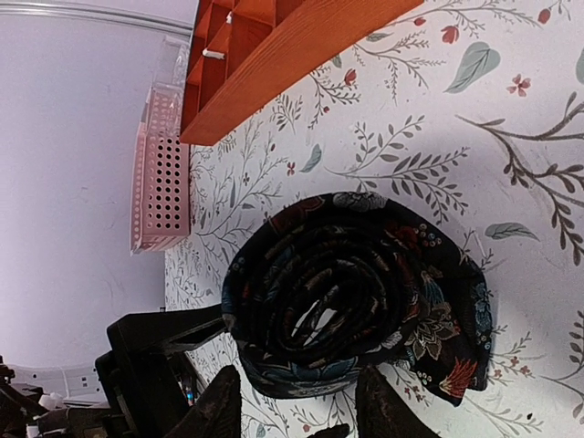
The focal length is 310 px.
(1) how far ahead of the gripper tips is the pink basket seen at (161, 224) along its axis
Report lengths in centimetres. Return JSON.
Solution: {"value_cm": 35}
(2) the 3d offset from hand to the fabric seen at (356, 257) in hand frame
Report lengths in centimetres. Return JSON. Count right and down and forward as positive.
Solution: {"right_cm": 3, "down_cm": -1, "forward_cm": 5}
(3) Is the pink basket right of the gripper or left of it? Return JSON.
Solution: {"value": "left"}
